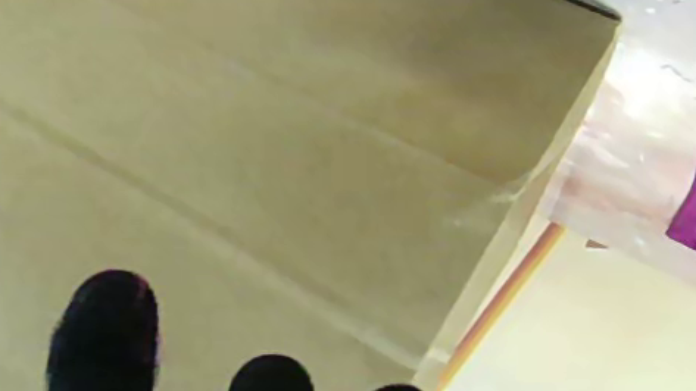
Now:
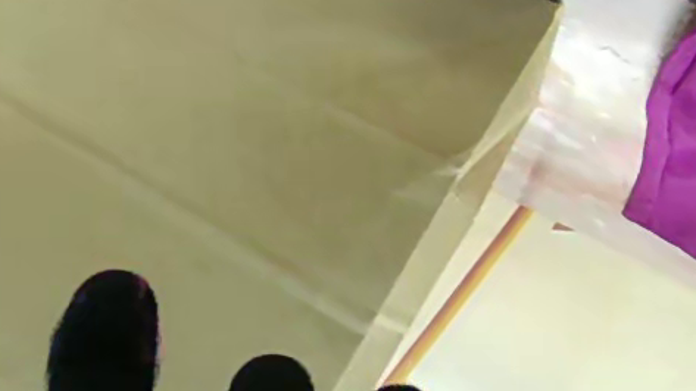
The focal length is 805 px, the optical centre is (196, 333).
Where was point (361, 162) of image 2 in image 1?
[409, 189]
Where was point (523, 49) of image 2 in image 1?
[580, 69]
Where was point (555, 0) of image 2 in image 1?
[615, 18]
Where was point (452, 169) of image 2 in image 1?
[507, 196]
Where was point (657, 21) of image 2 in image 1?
out of view
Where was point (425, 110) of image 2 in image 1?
[478, 134]
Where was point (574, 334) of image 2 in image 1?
[610, 354]
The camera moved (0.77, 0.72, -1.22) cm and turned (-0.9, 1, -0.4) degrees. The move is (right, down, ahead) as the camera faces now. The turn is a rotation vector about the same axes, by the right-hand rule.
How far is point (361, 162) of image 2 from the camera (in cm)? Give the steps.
Same point in image 1: (409, 189)
Lens distortion: small
Without the rotation = (409, 189) rotated by (0.9, -1, 0.4) degrees = (396, 178)
Parallax in x = 396 - 361 = 35 px
Pixels from centre = 396 - 196 = 200 px
Depth = (focal length * move right - pixels from centre * move ahead) / parallax = (805 * 0.77 - 200 * (-1.22)) / 35 = (619.85 - (-244)) / 35 = 863.85 / 35 = 24.7 cm
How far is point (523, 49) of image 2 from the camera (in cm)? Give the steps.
Same point in image 1: (580, 69)
Lens distortion: small
Without the rotation = (580, 69) rotated by (0.9, -1, 0.4) degrees = (567, 60)
Parallax in x = 567 - 523 = 44 px
Pixels from centre = 567 - 196 = 371 px
Depth = (focal length * move right - pixels from centre * move ahead) / parallax = (805 * 0.77 - 371 * (-1.22)) / 44 = (619.85 - (-452.62)) / 44 = 1072.47 / 44 = 24.4 cm
